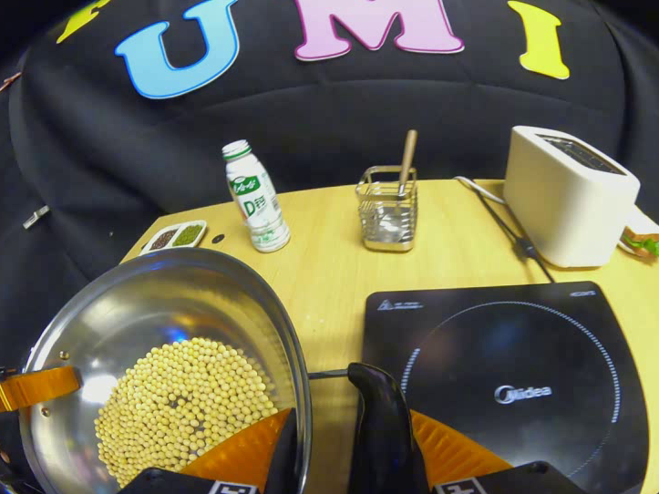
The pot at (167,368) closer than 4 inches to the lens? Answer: no
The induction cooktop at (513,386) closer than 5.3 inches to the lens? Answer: no
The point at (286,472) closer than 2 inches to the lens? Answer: no
